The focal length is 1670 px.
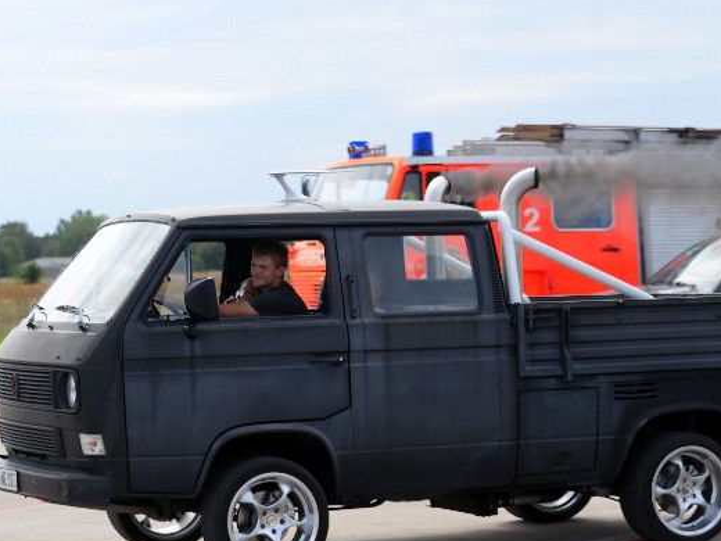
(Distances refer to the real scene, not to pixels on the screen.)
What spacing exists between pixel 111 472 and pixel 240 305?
1188mm

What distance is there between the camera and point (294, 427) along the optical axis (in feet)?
30.2

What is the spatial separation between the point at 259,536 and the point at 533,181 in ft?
9.92

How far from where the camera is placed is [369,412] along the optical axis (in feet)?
30.8

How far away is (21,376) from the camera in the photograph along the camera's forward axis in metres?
9.53

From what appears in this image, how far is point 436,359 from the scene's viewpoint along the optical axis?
9556mm

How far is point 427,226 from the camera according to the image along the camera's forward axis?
9728 mm

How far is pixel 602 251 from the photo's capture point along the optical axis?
19286mm

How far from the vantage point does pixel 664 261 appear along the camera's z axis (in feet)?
63.8

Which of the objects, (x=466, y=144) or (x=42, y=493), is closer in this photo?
(x=42, y=493)

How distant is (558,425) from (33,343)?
3074 mm

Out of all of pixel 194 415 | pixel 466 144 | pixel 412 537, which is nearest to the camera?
pixel 194 415

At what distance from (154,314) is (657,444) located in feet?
10.5

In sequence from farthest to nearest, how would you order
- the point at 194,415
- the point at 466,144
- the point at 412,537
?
the point at 466,144 > the point at 412,537 > the point at 194,415

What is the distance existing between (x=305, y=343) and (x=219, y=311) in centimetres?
51

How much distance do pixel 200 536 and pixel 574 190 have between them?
9214 mm

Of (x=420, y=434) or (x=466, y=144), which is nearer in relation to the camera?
(x=420, y=434)

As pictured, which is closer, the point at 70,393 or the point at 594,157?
the point at 70,393

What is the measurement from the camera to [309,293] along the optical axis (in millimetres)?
9587

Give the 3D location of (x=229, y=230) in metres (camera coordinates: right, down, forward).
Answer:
(-0.73, -0.22, 9.37)

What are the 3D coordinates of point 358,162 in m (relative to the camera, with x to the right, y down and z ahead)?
(-0.02, -1.17, 18.21)

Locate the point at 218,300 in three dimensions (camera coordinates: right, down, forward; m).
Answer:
(-0.79, 0.17, 9.38)

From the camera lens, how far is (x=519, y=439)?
383 inches
